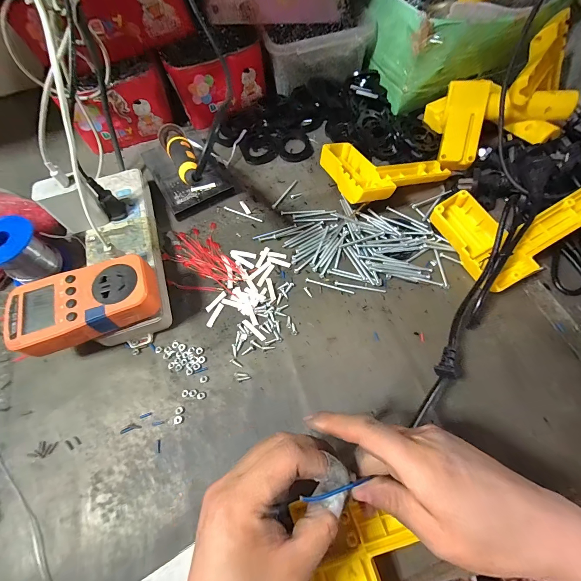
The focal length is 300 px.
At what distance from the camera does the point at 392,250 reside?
0.35m

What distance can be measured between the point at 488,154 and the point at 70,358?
55.4cm

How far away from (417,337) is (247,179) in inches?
11.95

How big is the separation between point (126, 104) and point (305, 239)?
0.31 meters

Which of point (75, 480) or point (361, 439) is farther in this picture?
point (75, 480)

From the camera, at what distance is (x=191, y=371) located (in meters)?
0.30

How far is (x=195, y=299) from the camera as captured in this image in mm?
340

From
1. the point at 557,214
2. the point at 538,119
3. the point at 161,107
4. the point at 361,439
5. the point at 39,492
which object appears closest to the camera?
the point at 361,439

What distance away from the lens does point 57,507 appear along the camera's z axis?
259 mm

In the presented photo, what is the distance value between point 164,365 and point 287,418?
13.8 centimetres

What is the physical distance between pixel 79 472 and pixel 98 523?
47mm

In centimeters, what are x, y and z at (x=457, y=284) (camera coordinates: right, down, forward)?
(19.1, -0.6, 33.9)

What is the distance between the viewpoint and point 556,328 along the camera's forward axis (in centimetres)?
31.1

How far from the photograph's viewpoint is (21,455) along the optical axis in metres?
0.28

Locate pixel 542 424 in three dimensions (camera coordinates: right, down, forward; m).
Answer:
(0.233, 0.124, 0.275)

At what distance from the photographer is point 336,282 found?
13.46 inches

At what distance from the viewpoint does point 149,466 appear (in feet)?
0.88

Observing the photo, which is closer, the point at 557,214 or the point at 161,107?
the point at 557,214

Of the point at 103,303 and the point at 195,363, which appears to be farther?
the point at 195,363

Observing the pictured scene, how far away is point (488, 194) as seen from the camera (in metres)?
0.38

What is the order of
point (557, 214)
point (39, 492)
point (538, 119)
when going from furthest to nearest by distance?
1. point (538, 119)
2. point (557, 214)
3. point (39, 492)

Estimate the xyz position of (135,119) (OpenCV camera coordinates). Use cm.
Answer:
(-22.3, -24.6, 42.6)

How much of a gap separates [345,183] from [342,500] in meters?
0.31
